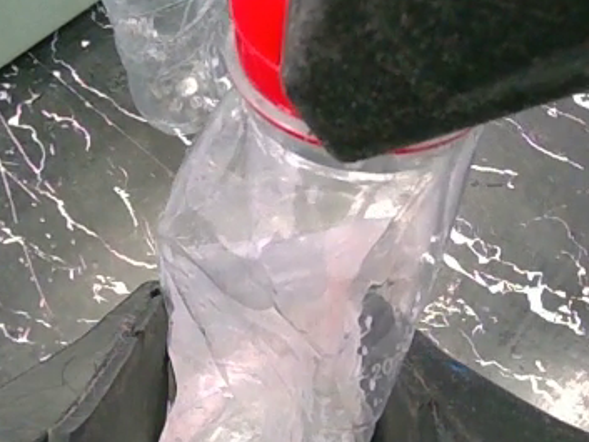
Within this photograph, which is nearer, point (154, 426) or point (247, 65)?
point (247, 65)

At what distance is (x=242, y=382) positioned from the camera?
0.110 metres

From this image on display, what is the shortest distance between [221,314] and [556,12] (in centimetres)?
6.8

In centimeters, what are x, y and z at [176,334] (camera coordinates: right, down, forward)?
(-1.9, 1.8, 11.6)

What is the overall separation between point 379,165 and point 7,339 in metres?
0.343

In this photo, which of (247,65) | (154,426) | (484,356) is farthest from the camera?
(484,356)

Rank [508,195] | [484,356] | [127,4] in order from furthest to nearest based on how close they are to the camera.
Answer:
1. [508,195]
2. [484,356]
3. [127,4]

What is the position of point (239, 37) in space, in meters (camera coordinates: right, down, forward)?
(-0.006, -0.020, 0.078)

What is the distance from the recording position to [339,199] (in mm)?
91

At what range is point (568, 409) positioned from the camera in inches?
14.65

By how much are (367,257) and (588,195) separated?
1.167 feet

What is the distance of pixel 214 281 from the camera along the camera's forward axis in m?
0.103

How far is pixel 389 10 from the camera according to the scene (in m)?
0.054

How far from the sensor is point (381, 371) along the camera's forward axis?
0.109 metres

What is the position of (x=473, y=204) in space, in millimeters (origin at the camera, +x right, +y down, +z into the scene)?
(101, -10, 412)

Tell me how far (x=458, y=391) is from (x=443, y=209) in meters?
0.024

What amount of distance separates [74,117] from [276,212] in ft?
1.200

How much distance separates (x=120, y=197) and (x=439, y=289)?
186mm

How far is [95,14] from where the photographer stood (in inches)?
17.97

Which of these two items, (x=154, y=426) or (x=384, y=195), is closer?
(x=384, y=195)

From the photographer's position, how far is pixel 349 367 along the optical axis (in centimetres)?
10.6

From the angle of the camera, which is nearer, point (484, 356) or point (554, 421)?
point (554, 421)

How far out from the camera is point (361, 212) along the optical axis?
92 millimetres
